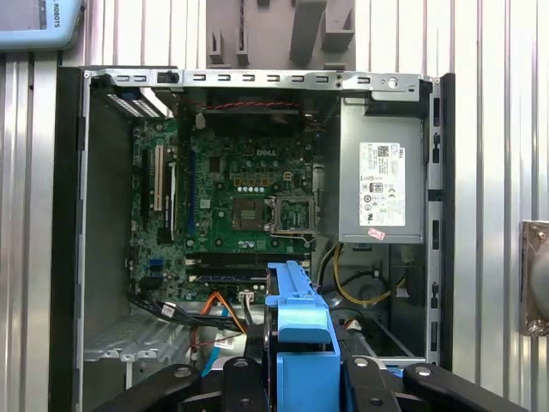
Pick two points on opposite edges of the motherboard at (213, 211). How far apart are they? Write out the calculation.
Actual size ≈ 24.4 cm
Edges: (132, 208), (315, 215)
Apparent size = √((315 − 132)² + (215 − 208)²) = 183 px
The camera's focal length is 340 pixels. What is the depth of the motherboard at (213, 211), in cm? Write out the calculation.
Depth = focal length × actual size / apparent size = 340 × 24.4 / 183 = 45.3 cm
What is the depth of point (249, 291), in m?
0.435
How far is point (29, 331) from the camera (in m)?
0.472
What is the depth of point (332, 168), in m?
0.363
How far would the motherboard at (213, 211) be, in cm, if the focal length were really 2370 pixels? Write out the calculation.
Depth = focal length × actual size / apparent size = 2370 × 24.4 / 183 = 316.0 cm
